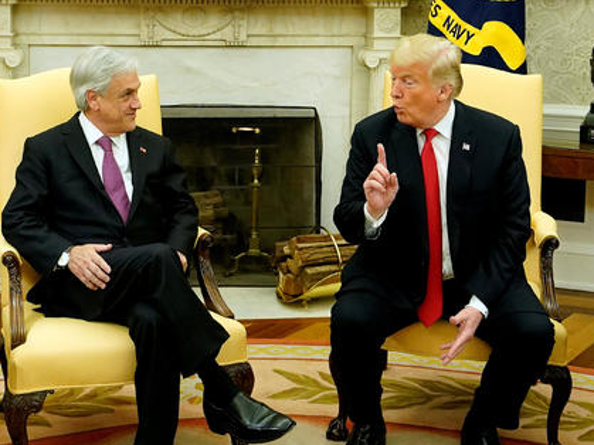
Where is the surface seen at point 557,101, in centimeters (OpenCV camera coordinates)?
(134, -62, 552)

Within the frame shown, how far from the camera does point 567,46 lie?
17.9 feet

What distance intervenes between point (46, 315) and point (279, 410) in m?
0.93

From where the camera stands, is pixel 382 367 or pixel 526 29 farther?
pixel 526 29

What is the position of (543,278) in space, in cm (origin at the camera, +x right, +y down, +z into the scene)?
(78, 18, 337)

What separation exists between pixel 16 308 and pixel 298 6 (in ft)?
9.15

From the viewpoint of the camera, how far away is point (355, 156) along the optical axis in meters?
3.35

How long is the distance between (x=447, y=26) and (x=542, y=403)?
1.98m

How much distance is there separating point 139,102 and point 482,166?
1076 millimetres

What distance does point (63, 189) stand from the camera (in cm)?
329

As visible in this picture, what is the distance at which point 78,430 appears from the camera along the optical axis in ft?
11.6

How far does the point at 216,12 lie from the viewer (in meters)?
5.36

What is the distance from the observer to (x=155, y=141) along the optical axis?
3478 millimetres

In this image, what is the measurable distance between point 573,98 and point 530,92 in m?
1.84

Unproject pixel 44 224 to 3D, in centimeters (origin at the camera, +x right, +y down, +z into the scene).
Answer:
(-76, 1, 325)

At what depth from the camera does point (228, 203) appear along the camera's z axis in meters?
5.44

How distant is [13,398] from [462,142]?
152 centimetres

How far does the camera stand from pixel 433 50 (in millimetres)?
3183

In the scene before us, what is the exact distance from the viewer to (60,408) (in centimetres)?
371

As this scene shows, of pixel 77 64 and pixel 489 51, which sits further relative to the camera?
pixel 489 51

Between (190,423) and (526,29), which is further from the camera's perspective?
(526,29)
